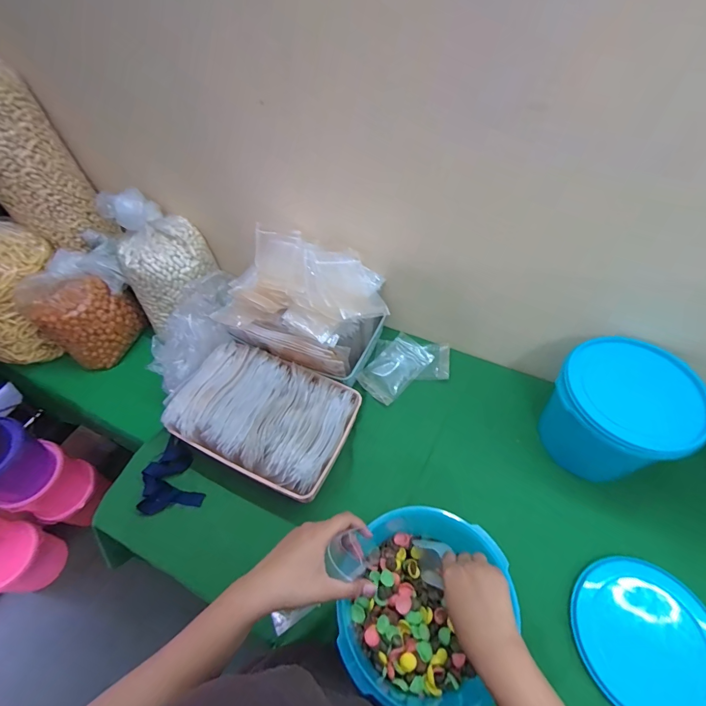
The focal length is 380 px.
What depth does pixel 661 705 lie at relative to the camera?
1.650 ft

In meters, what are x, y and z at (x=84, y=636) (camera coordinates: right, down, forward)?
(-0.805, 0.847, 1.127)

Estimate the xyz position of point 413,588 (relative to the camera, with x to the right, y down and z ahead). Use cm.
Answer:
(8.6, 33.5, 53.6)

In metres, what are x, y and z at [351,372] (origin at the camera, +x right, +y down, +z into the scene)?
(-0.002, 0.040, 0.760)

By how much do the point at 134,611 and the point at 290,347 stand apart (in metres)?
1.063

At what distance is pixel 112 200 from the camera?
86.4cm

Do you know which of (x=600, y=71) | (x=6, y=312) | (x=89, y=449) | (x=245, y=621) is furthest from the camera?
(x=89, y=449)

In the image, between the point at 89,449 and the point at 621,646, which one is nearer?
the point at 621,646

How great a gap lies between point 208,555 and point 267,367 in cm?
36.1

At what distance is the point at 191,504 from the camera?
0.696 metres

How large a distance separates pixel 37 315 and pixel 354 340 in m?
0.740

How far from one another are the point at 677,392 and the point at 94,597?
1561mm

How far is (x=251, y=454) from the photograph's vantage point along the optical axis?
0.651 metres

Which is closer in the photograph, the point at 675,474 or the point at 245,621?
the point at 245,621

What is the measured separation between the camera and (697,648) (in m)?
0.528

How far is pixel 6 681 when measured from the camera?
1062mm

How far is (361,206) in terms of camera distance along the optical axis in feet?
2.422

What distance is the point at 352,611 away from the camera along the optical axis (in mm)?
493

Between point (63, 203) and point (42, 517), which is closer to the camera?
point (63, 203)

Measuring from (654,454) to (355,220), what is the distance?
2.104 ft

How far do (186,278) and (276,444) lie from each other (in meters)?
0.506

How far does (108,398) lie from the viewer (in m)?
1.433

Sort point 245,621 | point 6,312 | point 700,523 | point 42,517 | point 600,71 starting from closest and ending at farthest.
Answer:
1. point 245,621
2. point 600,71
3. point 700,523
4. point 6,312
5. point 42,517
